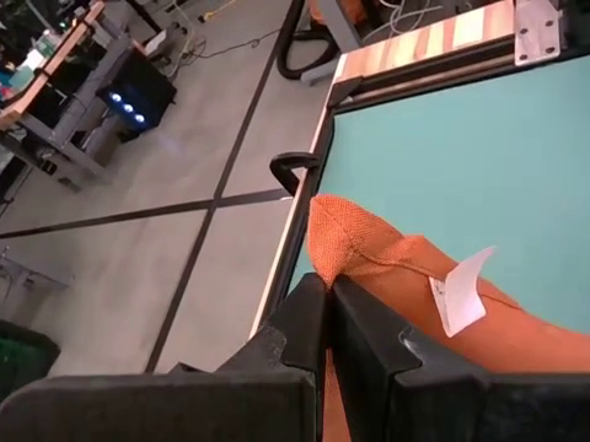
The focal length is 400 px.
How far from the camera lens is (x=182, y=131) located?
10.331 ft

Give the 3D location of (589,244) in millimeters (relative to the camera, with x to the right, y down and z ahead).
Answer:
(282, 23, 381)

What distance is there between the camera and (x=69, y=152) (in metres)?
2.988

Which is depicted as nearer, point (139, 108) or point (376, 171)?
point (376, 171)

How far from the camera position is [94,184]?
3.507m

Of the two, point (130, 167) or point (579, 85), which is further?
point (130, 167)

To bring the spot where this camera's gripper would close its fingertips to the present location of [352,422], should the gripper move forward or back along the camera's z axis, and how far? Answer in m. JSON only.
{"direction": "back", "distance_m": 0.028}

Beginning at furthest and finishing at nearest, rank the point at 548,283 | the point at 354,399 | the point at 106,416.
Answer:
1. the point at 548,283
2. the point at 354,399
3. the point at 106,416

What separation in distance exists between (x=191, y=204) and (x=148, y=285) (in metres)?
0.556

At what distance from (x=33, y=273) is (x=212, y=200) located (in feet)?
4.502

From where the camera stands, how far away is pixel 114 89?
315.0 cm

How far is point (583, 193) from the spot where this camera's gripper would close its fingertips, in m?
0.414

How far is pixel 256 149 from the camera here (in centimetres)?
242.7

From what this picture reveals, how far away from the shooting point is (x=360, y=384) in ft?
0.244

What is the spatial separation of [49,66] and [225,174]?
5.293ft

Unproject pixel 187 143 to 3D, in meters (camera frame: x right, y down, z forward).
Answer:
(-0.808, -0.586, 2.982)

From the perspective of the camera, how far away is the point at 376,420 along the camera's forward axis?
6.6 cm

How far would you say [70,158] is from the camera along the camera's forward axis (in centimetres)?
303.7

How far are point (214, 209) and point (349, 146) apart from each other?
174.2 centimetres

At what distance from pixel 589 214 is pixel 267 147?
206.1 centimetres

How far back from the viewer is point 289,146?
224.5 centimetres

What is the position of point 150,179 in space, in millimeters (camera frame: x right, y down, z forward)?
(-1082, -309, 2966)

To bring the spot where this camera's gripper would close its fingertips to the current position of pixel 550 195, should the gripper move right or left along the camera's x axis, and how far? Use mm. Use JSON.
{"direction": "right", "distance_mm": 263}

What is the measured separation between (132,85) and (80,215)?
1167 mm

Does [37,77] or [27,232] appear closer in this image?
[37,77]

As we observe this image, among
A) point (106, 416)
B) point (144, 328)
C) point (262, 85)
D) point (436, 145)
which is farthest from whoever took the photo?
point (262, 85)

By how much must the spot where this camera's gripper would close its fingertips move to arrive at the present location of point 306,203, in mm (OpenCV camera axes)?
(9, -48, 514)
